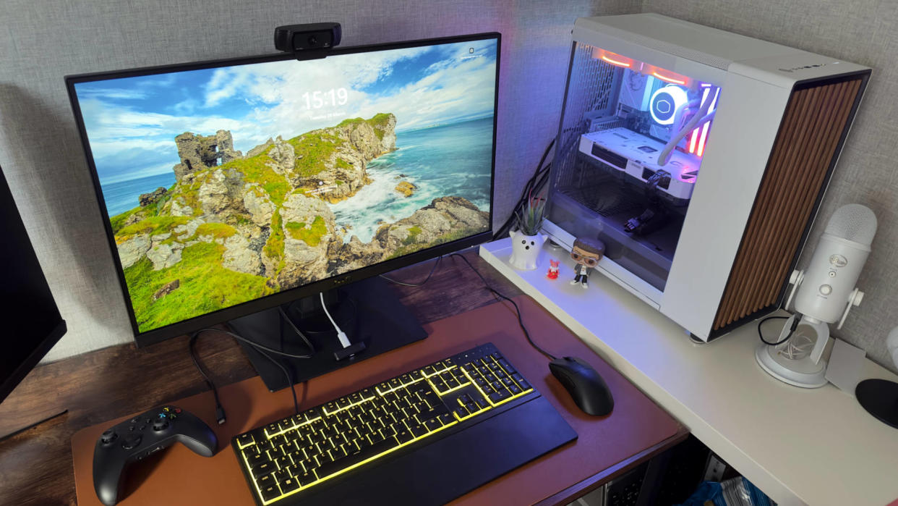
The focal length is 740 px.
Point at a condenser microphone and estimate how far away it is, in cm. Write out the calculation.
Location: (820, 297)
Edges: (785, 380), (862, 205)
Apparent span = √((862 − 785)² + (380 − 205)²) = 191 px
Actual span ≈ 27.7 cm
Distance from the camera = focal length × actual span / apparent span = 740 × 27.7 / 191 = 107.3 cm
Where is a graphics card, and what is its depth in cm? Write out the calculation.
Location: (642, 159)
Edges: (581, 136), (695, 179)
Apparent span = √((695 − 581)² + (179 − 136)²) = 122 px
Actual span ≈ 20.0 cm
Distance from the camera = focal length × actual span / apparent span = 740 × 20.0 / 122 = 121.3 cm
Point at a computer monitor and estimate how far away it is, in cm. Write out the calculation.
Location: (285, 174)
Edges: (103, 213), (494, 127)
Apparent span = √((494 − 103)² + (213 − 127)²) = 400 px
Actual span ≈ 54.6 cm
Distance from the camera = focal length × actual span / apparent span = 740 × 54.6 / 400 = 101.0 cm
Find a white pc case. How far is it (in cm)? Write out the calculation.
Location: (697, 162)
Edges: (675, 19), (719, 334)
Apparent span = √((719 − 675)² + (334 − 19)²) = 318 px
Actual span ≈ 48.5 cm
Distance from the camera = focal length × actual span / apparent span = 740 × 48.5 / 318 = 112.9 cm
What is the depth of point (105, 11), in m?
0.995
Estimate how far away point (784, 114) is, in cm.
96.7
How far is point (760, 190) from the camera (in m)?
1.014
